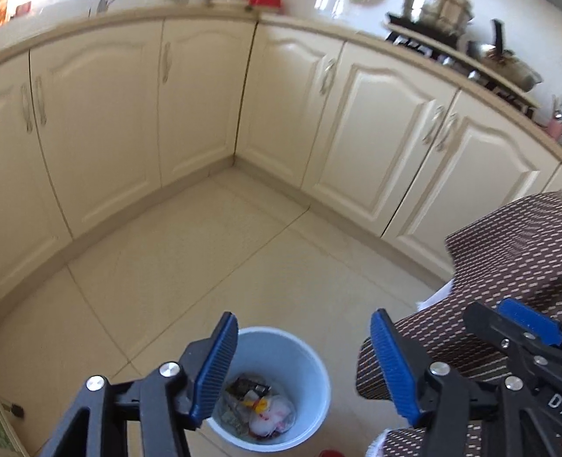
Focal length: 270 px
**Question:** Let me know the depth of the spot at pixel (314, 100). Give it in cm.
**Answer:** 87.4

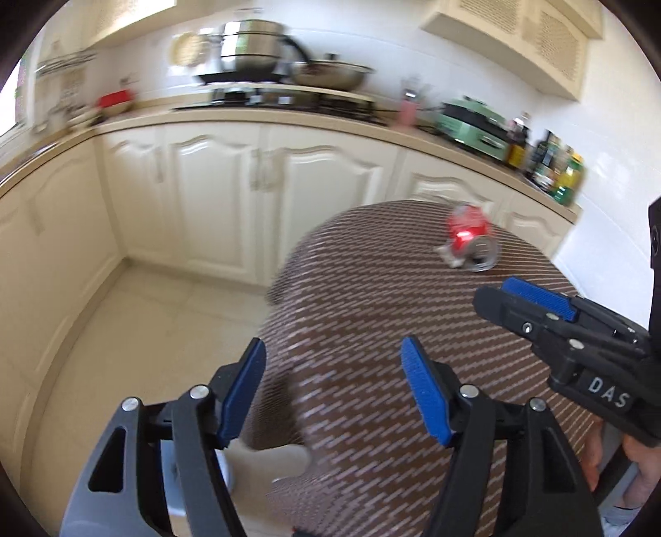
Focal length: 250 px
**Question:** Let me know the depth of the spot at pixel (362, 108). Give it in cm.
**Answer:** 78.9

